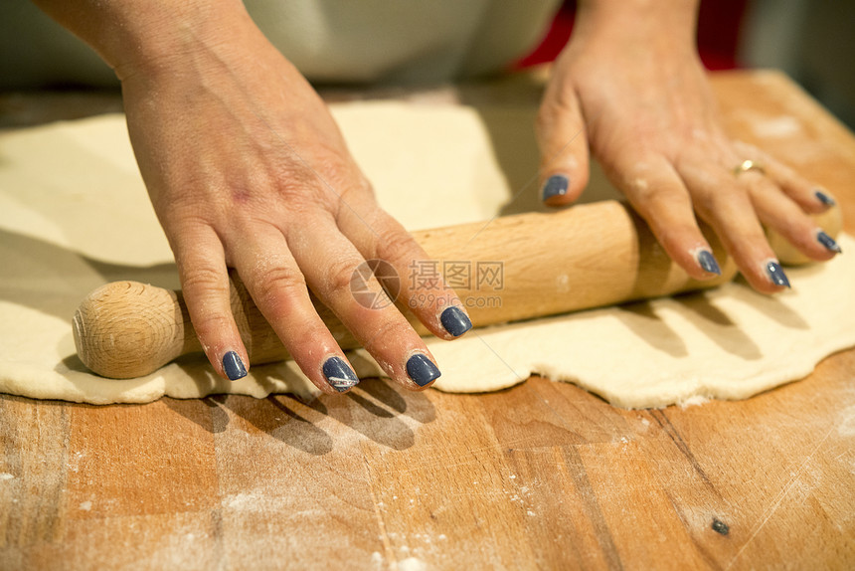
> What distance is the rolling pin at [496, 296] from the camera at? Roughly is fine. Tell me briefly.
Roughly 45 cm.
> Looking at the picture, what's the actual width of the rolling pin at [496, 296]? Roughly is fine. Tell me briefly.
The rolling pin at [496, 296]: about 5 cm.
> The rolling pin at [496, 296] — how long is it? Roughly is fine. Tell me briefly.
close to 36 cm
